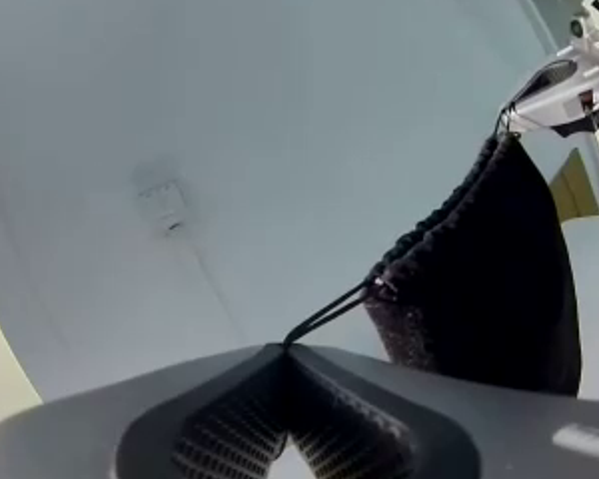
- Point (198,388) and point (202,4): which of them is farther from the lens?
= point (202,4)
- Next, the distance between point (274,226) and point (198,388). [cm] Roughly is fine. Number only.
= 52
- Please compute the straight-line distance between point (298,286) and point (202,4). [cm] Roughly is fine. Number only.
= 65
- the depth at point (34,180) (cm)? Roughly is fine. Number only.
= 42
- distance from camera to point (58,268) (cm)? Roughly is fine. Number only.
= 44
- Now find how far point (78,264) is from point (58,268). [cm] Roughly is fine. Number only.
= 4
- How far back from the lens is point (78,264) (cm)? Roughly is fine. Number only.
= 46
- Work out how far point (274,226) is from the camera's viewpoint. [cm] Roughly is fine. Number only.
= 59
